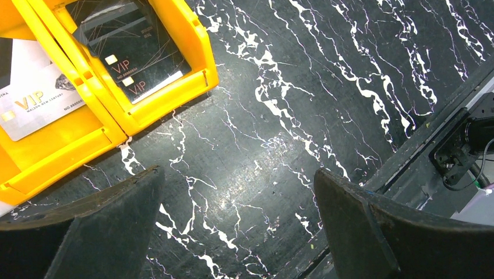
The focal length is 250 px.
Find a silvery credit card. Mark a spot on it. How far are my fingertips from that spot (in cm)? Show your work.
Where the fingertips would meet: pixel (238, 171), depth ≈ 14.9 cm
Silvery credit card: pixel (38, 100), depth ≈ 26.9 cm
Ahead = object depth - fingertip depth = 26.9 - 14.9 = 12.0 cm
Right of the fingertips ≈ -21.8 cm
Down from the fingertips ≈ -6.3 cm
Total distance = √(ahead² + right² + down²) = √(12.0² + (-21.8)² + (-6.3)²) = 25.7 cm
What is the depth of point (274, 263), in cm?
33.6
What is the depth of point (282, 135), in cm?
35.2
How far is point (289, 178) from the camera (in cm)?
35.0
